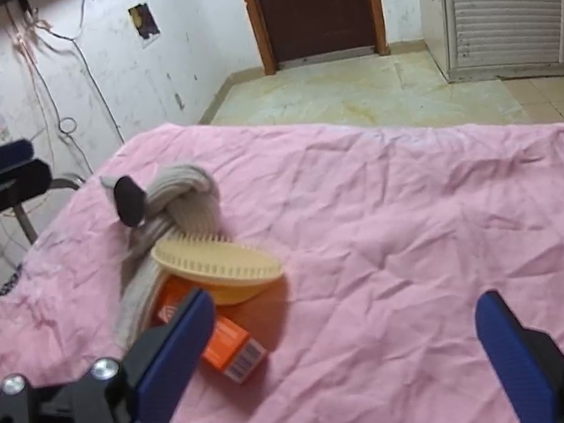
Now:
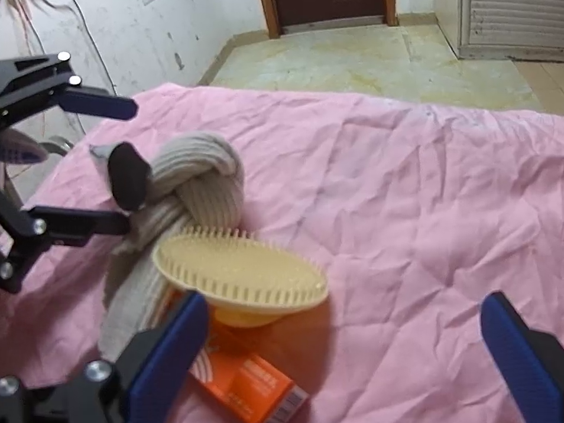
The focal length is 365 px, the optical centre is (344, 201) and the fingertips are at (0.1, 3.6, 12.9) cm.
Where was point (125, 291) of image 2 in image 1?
[132, 285]
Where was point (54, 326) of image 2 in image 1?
[74, 320]
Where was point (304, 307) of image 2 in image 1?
[262, 284]
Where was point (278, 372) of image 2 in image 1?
[239, 328]
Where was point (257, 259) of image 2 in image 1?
[230, 253]
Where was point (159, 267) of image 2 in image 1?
[157, 258]
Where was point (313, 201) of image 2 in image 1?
[279, 211]
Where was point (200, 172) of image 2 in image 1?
[182, 192]
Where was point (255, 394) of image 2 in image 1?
[222, 345]
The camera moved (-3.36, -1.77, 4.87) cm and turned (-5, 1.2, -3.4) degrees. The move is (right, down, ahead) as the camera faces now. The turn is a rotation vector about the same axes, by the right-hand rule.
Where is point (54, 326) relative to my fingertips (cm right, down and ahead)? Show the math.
In image 1: (74, 320)
Lens distortion: too large to triangulate
Depth by eye ≈ 15.9 cm
Right of the camera ≈ -17.7 cm
Down from the camera ≈ 7.7 cm
Offset = (right, down, depth) - fingertips = (-17.7, 7.7, 15.9) - (0.1, 3.6, 12.9) = (-17.8, 4.1, 3.0) cm
Between the fingers? no
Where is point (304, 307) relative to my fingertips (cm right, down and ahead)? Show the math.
In image 1: (262, 284)
Lens distortion: small
Corrected for the turn = (262, 284) rotated by (5, -1.2, 3.4) degrees = (251, 246)
Parallax in y = 246 - 307 = -61 px
Pixels from centre = 246 - 201 = 45 px
Depth = (focal length * move down - pixels from centre * move ahead) / parallax = (365 * (-1.77) - 45 * 4.87) / (-61) = (-646.05 - 219.15) / (-61) = -865.2 / (-61) = 14.2 cm
Right of the camera ≈ -1.6 cm
Down from the camera ≈ 4.3 cm
Offset = (right, down, depth) - fingertips = (-1.6, 4.3, 14.2) - (0.1, 3.6, 12.9) = (-1.7, 0.7, 1.3) cm
Between the fingers? maybe
